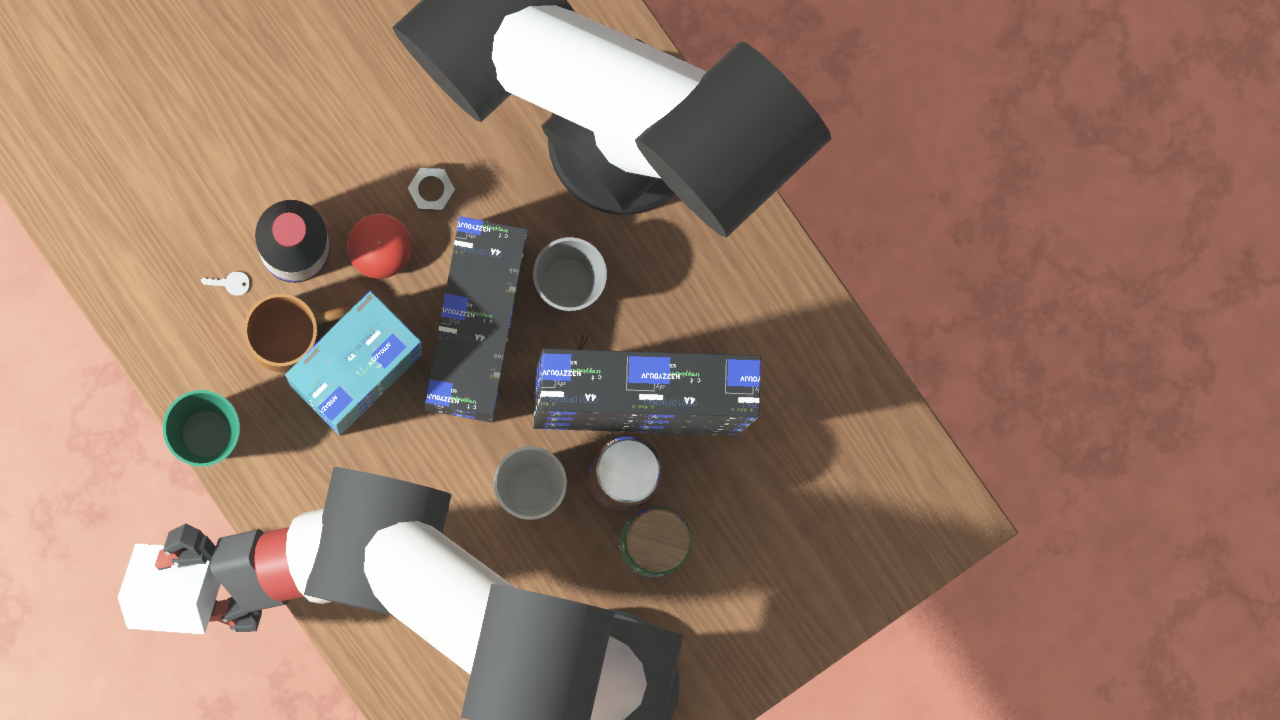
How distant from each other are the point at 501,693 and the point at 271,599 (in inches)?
14.25

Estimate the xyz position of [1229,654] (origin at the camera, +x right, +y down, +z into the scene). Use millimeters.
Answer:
(659, 329, 5160)

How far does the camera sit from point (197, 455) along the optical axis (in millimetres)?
4326

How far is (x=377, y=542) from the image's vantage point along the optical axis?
402.5 cm

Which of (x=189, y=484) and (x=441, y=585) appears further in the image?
(x=189, y=484)

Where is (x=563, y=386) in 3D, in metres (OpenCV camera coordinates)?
(-0.067, 0.023, 4.058)

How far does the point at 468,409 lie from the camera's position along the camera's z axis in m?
4.24

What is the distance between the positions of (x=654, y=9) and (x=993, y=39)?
383 mm

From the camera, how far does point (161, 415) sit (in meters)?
4.33

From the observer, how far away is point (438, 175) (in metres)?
4.34

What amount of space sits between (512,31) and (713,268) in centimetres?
57.6

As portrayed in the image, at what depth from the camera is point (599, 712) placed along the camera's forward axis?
4002 millimetres

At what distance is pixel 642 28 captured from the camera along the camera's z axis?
437.9 centimetres

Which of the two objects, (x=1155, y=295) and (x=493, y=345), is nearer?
(x=493, y=345)

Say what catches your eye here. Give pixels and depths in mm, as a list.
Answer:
- jar [655,541]: 4229 mm

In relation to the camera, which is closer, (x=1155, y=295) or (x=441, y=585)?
(x=441, y=585)

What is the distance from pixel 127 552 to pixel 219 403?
2.894ft

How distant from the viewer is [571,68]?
3.82 m
